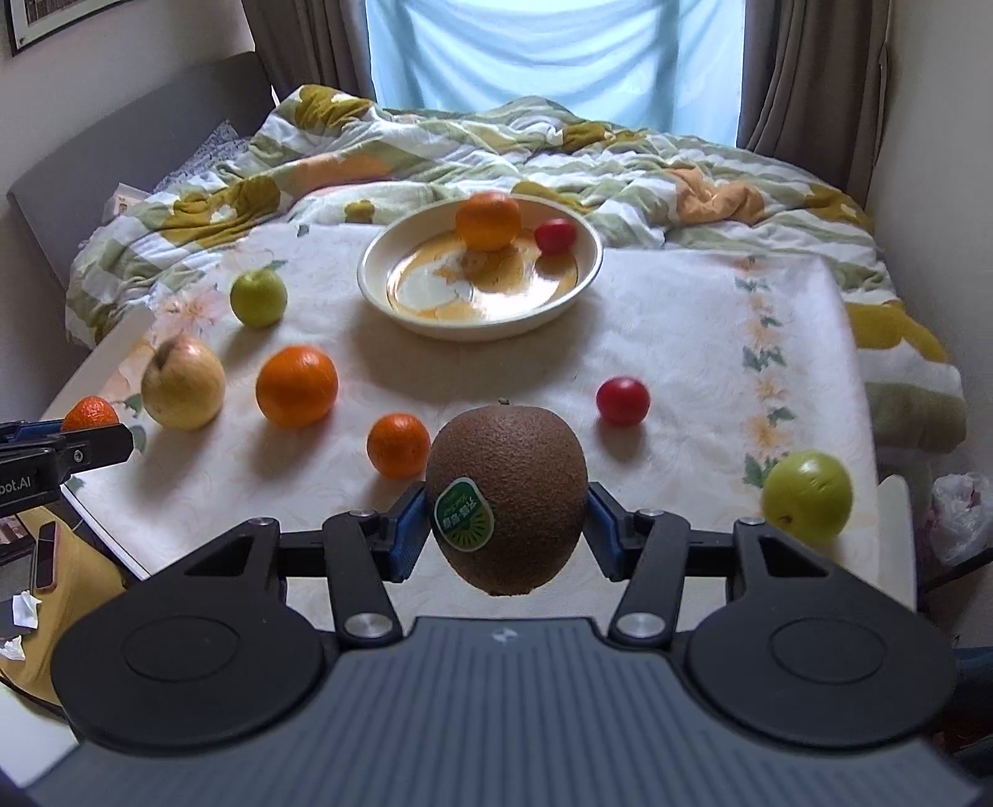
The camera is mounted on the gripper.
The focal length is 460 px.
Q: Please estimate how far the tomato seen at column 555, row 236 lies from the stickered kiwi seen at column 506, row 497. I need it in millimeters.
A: 317
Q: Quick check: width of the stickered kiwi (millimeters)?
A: 41
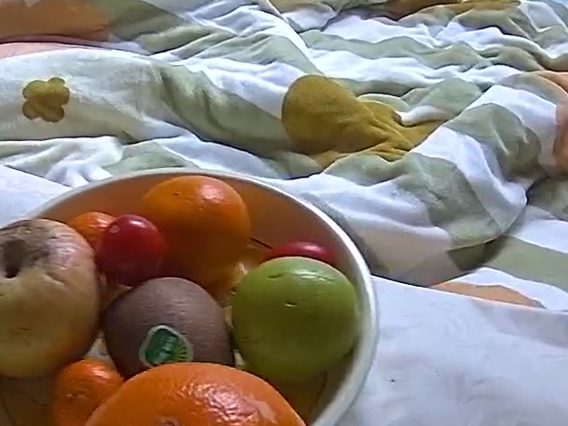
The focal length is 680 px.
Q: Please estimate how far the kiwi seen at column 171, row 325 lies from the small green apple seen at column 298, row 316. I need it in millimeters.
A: 52
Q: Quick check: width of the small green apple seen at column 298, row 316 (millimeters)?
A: 53
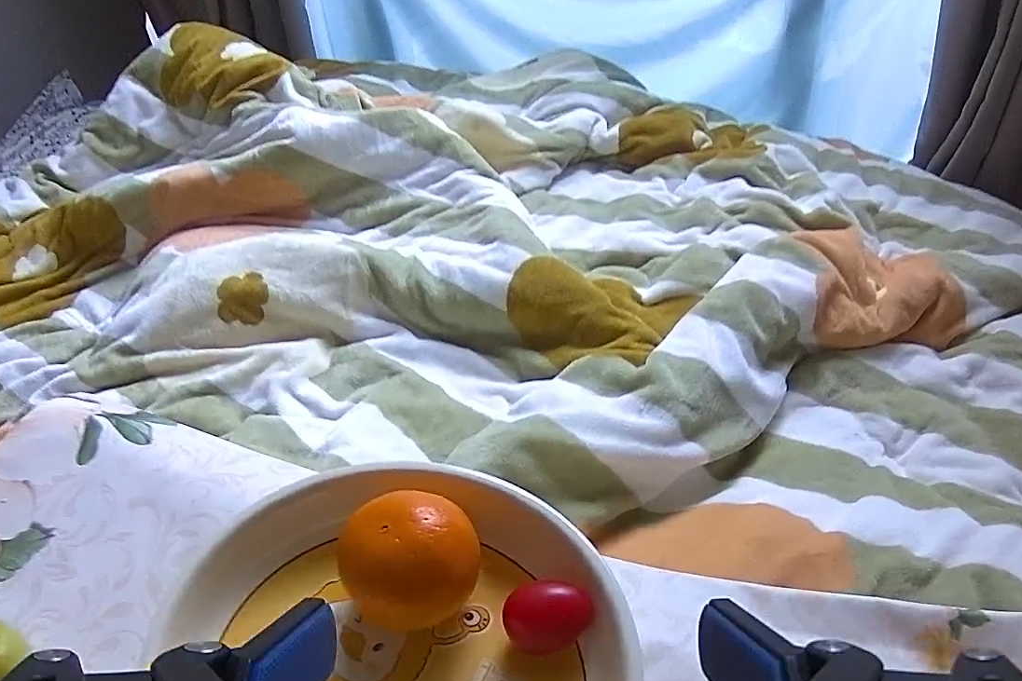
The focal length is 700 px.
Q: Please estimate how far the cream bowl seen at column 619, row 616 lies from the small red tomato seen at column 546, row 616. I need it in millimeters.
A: 28
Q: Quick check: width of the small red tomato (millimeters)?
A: 36
